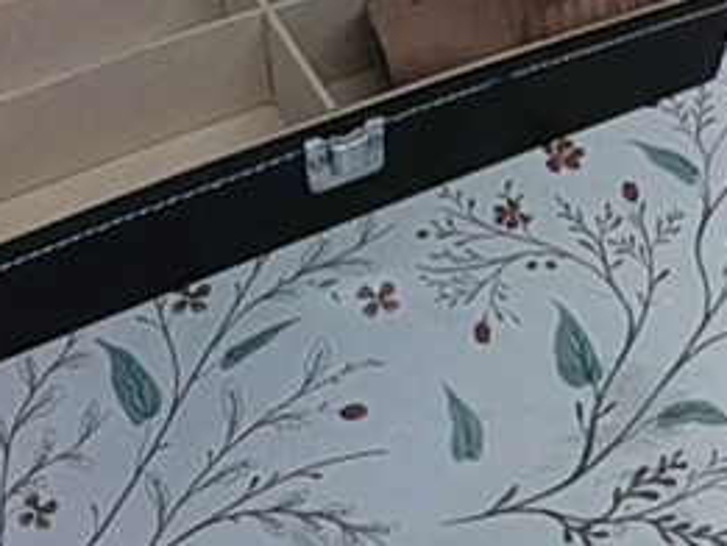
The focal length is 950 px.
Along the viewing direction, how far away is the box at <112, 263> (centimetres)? 29.0
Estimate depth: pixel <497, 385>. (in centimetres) 29.2
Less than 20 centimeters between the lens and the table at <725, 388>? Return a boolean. false
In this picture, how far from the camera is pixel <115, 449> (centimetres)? 28.3
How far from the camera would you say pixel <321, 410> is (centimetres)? 28.9
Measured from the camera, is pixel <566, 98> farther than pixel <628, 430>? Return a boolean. true
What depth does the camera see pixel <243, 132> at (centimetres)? 35.1
